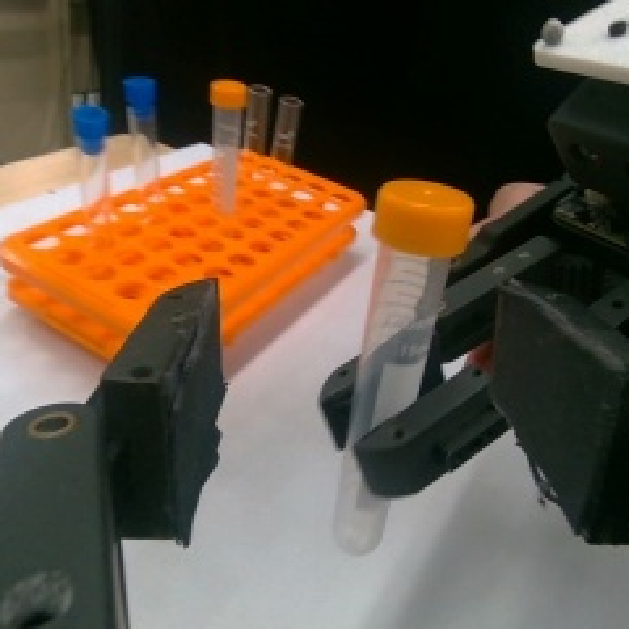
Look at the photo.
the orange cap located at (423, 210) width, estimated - 20 mm
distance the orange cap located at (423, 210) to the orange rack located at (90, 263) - 234 mm
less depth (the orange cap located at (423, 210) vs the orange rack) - the orange cap
